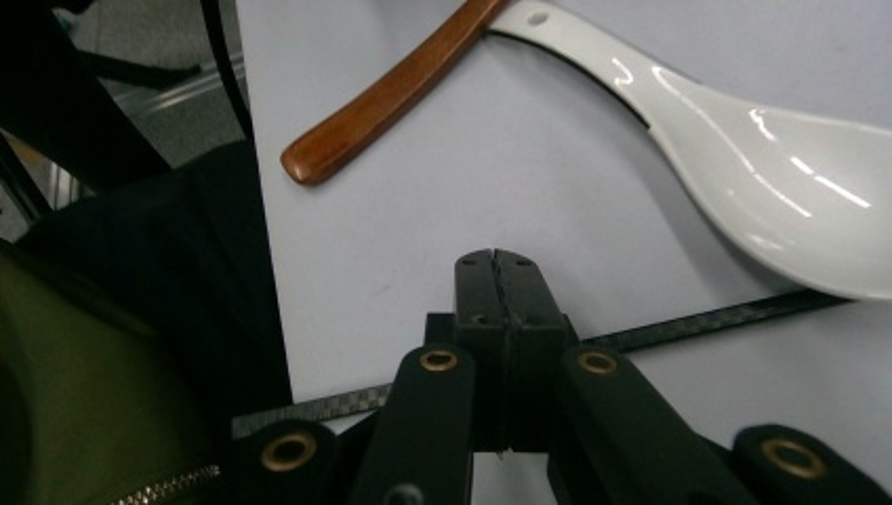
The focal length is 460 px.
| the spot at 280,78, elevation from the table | 0.0 inches |
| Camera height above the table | 4.6 inches |
